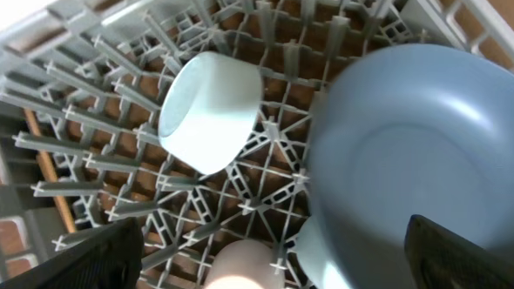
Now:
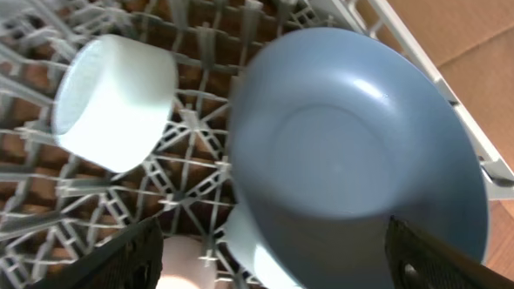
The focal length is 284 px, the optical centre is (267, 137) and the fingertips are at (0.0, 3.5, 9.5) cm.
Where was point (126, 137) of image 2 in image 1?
[216, 144]
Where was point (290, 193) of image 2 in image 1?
[367, 214]
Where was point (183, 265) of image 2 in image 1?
[253, 269]
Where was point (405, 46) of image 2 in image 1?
out of view
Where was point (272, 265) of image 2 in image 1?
[341, 286]
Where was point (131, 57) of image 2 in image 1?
[224, 72]
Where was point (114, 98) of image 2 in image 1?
[209, 109]
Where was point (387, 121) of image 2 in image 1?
[488, 148]
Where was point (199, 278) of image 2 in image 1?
[268, 283]
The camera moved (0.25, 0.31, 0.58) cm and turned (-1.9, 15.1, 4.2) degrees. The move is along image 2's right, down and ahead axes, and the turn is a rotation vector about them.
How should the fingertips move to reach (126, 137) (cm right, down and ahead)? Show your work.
In image 1: (216, 144)
Lens distortion: small
With the camera's turn undone = (216, 144) rotated by (1.9, -15.1, -4.2) degrees = (133, 142)
Disparity in x = 133 − 126 = 7 px, too small to triangulate
Depth ≈ 20.6 cm
Right of the camera = (x − centre x) × depth ÷ focal length = (126 − 267) × 20.6 ÷ 284 = -10.2 cm
Down from the camera = (y − centre y) × depth ÷ focal length = (137 − 137) × 20.6 ÷ 284 = 0.0 cm
Offset = (right, down, depth) − fingertips = (-10.2, 0.0, 20.6) − (0.0, 3.5, 9.5) = (-10.2, -3.5, 11.1) cm
Between the fingers? no
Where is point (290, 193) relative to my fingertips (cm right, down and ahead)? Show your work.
In image 1: (367, 214)
Lens distortion: small
With the camera's turn undone = (367, 214) rotated by (1.9, -15.1, -4.2) degrees = (293, 196)
Disparity in x = 293 − 290 = 3 px, too small to triangulate
Depth ≈ 22.1 cm
Right of the camera = (x − centre x) × depth ÷ focal length = (290 − 267) × 22.1 ÷ 284 = 1.8 cm
Down from the camera = (y − centre y) × depth ÷ focal length = (193 − 137) × 22.1 ÷ 284 = 4.4 cm
Offset = (right, down, depth) − fingertips = (1.8, 4.4, 22.1) − (0.0, 3.5, 9.5) = (1.8, 0.9, 12.6) cm
Between the fingers? no
